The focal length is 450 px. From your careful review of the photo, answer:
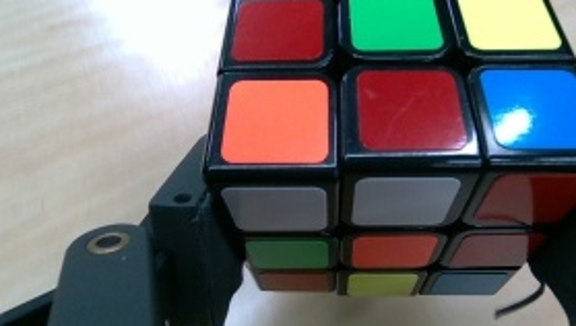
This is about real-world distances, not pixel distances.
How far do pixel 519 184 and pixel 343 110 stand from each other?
0.03 meters

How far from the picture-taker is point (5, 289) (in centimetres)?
14.7

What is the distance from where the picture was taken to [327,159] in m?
0.07

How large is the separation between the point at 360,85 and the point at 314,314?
0.09 metres

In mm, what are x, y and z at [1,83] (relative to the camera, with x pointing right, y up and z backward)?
(-119, 33, -198)

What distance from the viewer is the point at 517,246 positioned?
82 millimetres

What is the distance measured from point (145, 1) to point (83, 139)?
0.09 m

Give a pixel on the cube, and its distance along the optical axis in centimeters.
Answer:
[403, 100], 7.0 centimeters

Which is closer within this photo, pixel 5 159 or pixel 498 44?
pixel 498 44

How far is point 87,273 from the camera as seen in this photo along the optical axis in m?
0.07

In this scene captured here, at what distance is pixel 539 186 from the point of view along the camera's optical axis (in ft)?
0.22

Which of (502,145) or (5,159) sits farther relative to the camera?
(5,159)

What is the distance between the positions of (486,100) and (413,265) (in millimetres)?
38

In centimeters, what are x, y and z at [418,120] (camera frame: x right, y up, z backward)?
(2.0, 0.7, -6.8)

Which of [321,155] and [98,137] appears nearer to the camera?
[321,155]

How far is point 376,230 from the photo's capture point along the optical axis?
0.260 ft

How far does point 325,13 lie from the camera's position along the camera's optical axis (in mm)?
81

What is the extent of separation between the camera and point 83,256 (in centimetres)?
6.9
